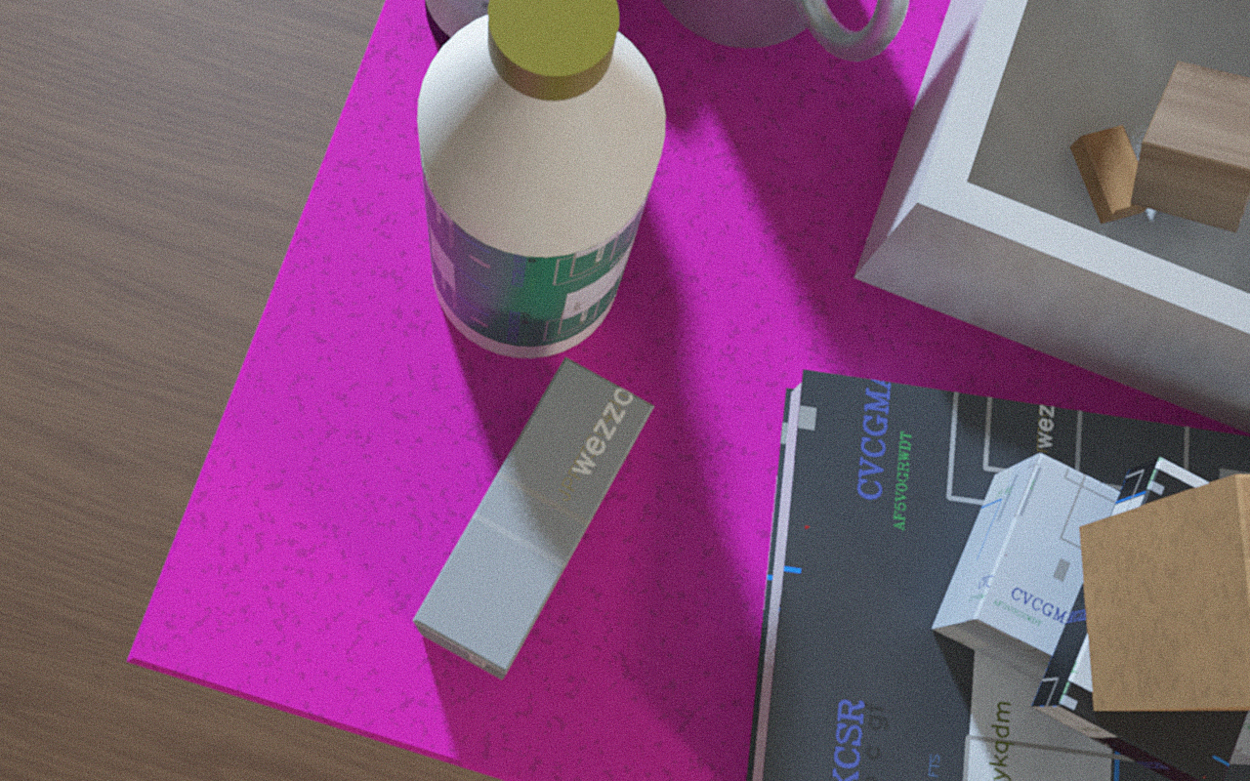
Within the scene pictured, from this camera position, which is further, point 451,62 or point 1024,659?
point 1024,659

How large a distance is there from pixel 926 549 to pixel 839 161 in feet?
0.49

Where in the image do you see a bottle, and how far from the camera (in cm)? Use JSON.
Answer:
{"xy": [536, 170], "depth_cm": 34.9}

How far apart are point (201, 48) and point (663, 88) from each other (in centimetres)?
79.0

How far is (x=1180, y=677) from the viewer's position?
340 mm

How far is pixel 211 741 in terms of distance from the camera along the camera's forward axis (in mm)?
1059

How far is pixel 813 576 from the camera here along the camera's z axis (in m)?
0.45

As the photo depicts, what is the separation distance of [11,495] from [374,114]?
0.72m

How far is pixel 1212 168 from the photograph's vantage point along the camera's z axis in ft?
1.54

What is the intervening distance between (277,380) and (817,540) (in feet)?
0.62

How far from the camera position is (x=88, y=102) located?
3.827 ft

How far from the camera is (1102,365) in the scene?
0.50m

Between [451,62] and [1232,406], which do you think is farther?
[1232,406]

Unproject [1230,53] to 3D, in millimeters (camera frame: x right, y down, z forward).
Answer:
(233, -130, 540)

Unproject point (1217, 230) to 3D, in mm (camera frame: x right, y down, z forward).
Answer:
(220, -59, 522)

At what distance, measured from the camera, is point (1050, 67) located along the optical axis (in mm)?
530

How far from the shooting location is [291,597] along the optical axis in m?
0.46

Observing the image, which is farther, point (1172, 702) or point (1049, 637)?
point (1049, 637)
